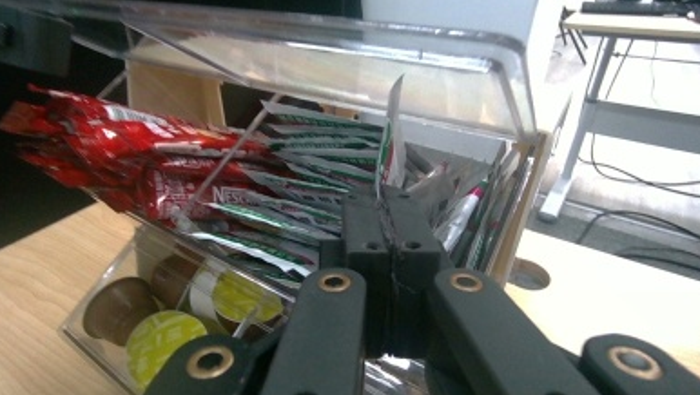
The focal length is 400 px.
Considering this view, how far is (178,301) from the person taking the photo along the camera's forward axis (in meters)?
0.30

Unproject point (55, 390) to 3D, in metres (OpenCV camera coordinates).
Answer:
(-0.244, 0.160, 0.320)

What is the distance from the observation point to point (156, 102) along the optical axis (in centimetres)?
28.7

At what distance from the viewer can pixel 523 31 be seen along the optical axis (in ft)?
5.16

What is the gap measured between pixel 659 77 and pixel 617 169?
1.523 ft

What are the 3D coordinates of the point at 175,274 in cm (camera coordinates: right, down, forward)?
(-13.9, 6.1, 31.0)

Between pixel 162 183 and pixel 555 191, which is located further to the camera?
pixel 555 191

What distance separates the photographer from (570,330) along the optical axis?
375 mm

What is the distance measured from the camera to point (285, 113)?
0.20m

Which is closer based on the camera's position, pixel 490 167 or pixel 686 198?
pixel 490 167

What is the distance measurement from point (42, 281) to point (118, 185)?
344 mm

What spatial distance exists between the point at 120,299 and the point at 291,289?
0.21 meters

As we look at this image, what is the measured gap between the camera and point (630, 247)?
4.910 ft

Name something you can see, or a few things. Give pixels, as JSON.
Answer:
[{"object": "thin upright sachet", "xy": [392, 133]}]

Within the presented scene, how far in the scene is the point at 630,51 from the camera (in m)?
1.68

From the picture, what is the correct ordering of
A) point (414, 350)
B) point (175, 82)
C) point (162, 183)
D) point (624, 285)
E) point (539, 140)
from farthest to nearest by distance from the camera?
point (624, 285) → point (175, 82) → point (162, 183) → point (539, 140) → point (414, 350)

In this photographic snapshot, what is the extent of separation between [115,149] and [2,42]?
55mm

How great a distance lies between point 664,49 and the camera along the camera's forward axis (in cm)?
159.6
